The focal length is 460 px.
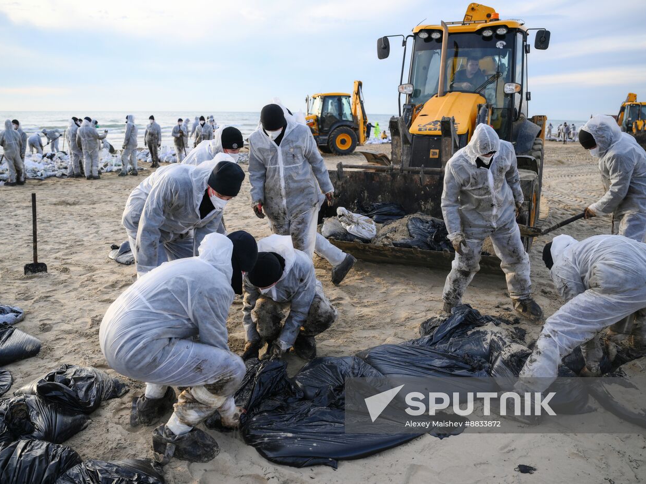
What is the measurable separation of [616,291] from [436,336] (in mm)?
1213

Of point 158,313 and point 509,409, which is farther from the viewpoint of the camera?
point 509,409

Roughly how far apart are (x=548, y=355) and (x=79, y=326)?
368 centimetres

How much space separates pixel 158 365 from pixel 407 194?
4.03 m

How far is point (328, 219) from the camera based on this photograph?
5.50 meters

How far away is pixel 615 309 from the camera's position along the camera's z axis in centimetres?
267

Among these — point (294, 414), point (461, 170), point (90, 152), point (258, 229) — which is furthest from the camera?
point (90, 152)

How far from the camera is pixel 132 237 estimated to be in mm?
3586

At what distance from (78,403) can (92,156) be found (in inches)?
446

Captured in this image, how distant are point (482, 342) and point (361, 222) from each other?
92.5 inches

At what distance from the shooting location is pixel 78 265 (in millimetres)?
5583

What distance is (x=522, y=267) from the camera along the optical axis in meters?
4.09

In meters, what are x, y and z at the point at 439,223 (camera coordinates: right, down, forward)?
(1.31, -0.20, 5.20)

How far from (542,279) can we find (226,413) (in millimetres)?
3855

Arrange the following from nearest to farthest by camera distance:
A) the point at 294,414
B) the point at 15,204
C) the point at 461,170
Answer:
the point at 294,414 → the point at 461,170 → the point at 15,204

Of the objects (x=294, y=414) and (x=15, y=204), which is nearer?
(x=294, y=414)

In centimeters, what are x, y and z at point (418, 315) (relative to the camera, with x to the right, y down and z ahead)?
(87, 67, 421)

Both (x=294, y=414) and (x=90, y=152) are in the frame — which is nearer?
(x=294, y=414)

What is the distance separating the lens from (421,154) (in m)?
5.82

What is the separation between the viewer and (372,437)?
259cm

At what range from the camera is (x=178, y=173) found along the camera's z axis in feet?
10.5

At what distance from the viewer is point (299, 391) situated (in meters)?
2.89

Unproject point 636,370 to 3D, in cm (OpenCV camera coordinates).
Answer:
(194, 79, 286)
